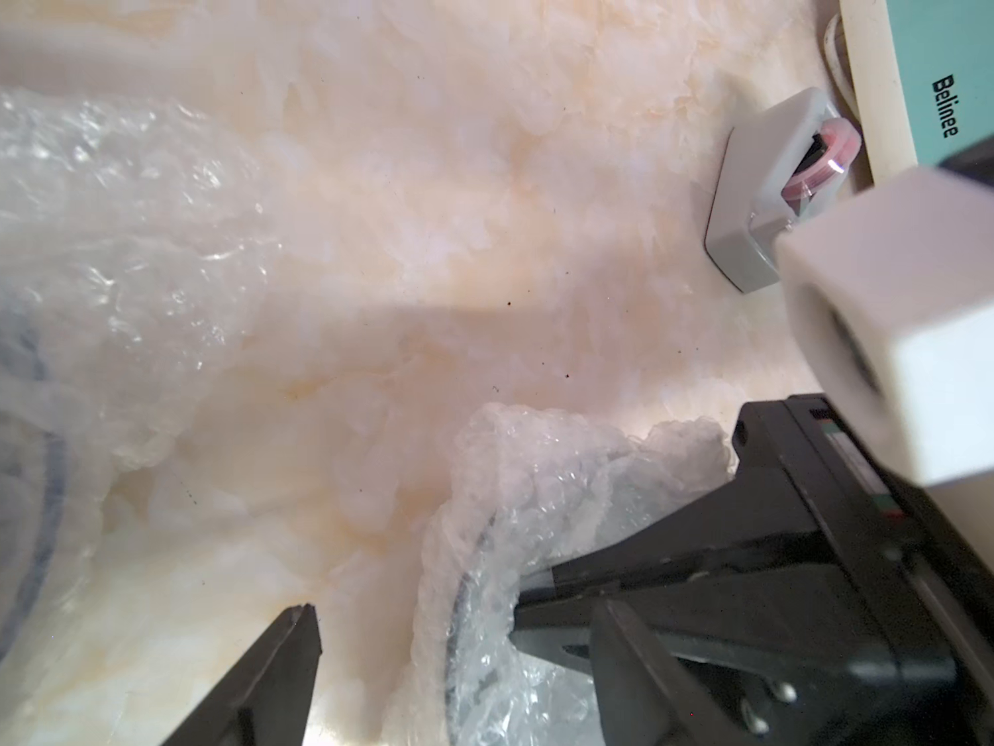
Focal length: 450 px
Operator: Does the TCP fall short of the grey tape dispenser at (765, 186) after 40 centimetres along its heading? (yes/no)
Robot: no
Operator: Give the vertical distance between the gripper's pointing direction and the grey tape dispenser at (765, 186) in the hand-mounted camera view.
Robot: up 6.8 centimetres
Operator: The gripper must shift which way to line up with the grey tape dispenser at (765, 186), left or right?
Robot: right
